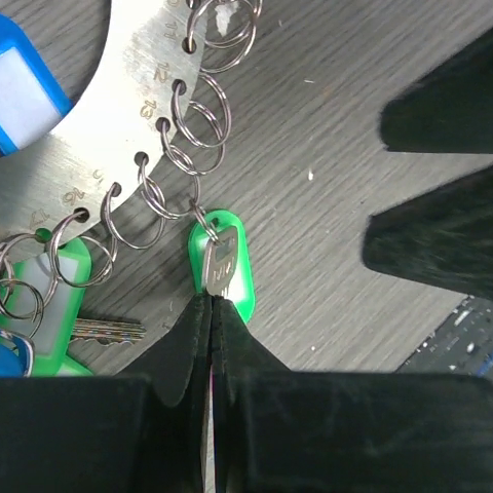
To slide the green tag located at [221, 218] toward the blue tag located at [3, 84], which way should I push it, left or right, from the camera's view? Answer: left
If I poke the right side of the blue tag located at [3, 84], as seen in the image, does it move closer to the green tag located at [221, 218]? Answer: no
